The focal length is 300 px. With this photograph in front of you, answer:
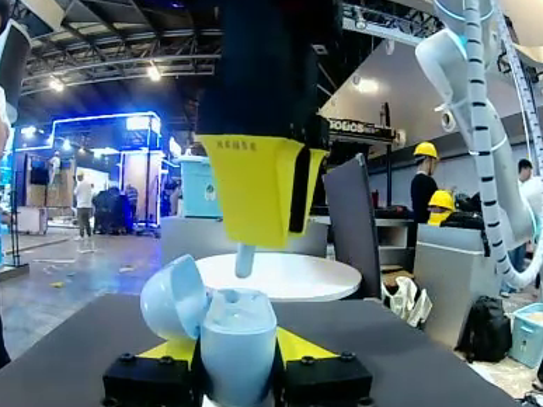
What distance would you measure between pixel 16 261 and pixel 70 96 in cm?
498.6

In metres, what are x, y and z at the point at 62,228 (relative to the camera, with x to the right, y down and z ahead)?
(-4.503, 0.489, 5.236)

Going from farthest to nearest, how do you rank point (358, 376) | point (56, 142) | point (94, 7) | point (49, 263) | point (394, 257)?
point (56, 142), point (94, 7), point (49, 263), point (394, 257), point (358, 376)

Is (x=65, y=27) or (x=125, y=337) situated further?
(x=65, y=27)

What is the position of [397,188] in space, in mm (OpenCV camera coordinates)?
(2310, -285, 5054)

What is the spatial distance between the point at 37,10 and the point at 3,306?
11.187ft

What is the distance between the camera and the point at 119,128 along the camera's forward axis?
5.99 m

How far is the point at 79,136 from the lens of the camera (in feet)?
19.04

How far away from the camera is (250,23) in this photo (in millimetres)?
76

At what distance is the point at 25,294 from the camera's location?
1.91 metres

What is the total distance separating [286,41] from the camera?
7.7cm

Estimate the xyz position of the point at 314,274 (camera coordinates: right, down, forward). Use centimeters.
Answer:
(16.3, 25.8, 106.2)

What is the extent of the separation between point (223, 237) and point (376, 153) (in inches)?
191.73

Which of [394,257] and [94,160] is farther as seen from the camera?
[94,160]

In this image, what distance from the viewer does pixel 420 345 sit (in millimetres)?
425

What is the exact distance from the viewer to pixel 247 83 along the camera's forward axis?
0.07 meters

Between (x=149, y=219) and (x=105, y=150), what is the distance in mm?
1930

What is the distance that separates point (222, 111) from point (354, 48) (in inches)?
223.41

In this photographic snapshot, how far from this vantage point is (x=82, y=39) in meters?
4.42

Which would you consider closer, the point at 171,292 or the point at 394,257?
the point at 171,292

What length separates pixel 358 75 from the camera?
535.1cm

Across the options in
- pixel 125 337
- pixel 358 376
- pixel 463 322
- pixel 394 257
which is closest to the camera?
pixel 358 376

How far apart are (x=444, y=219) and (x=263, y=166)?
7.311ft
